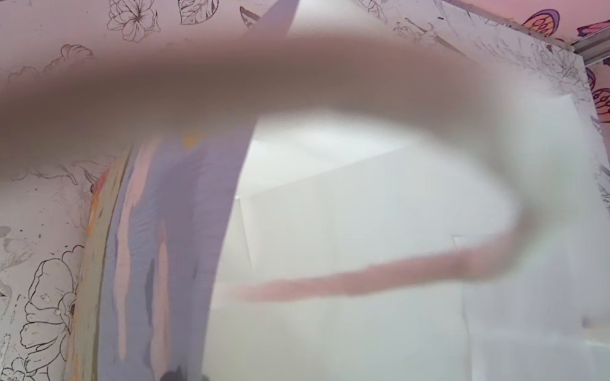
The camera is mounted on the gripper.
Question: Tell me the distance between pixel (135, 67) and pixel (560, 13). (Unit: cm)
Answer: 71.3

Question: Find the depth of pixel (605, 101). (Unit: cm)
Answer: 87.1

Question: Which has the larger depth value, pixel (531, 8) or pixel (27, 359)?
Answer: pixel (531, 8)

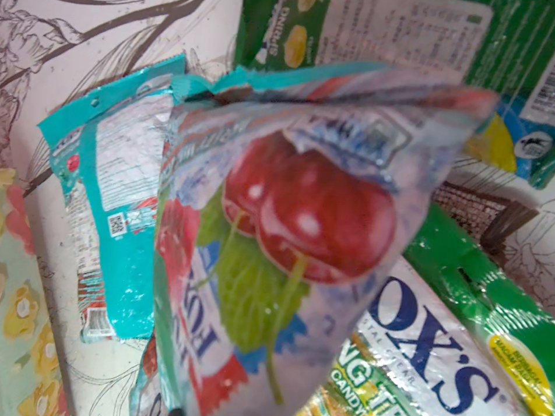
Question: Tell me the distance between pixel (399, 360) and pixel (9, 402). (Unit: cm)
Answer: 26.0

Question: Find the depth of pixel (9, 402). (Unit: cm)
Answer: 25.2

Question: Which has the larger depth value, pixel (259, 134) or pixel (399, 360)?
Answer: pixel (399, 360)

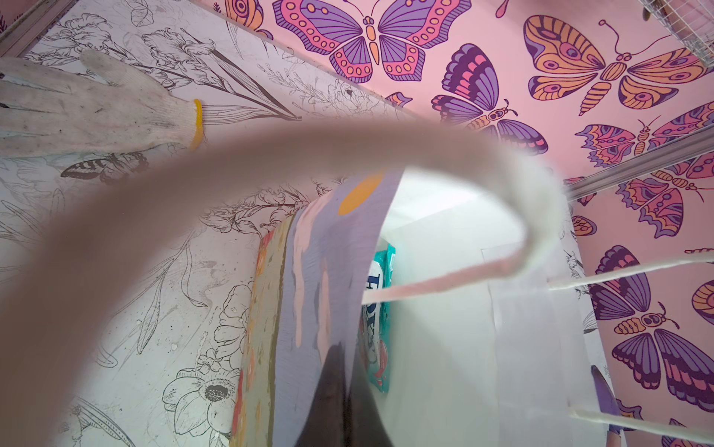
Question: Tell me the distance between pixel (63, 223) and pixel (596, 211). (Unit: cm)
Answer: 109.9

Question: Find the depth of pixel (627, 241). (Unit: cm)
Answer: 62.2

Question: Which has the larger depth value, pixel (285, 38) or pixel (596, 211)?
Answer: pixel (596, 211)

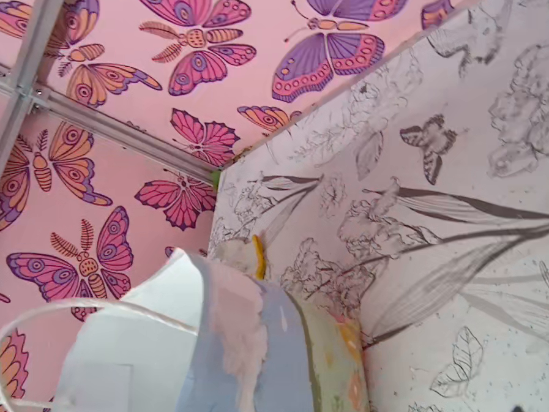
Question: Tell me the distance between pixel (55, 182) and pixel (328, 286). (Unit: cm)
Answer: 54.9

Question: Find the depth of pixel (423, 316). (Unit: cm)
Answer: 41.4

Question: Which has the larger depth value, pixel (55, 182) or pixel (328, 286)?
Answer: pixel (55, 182)

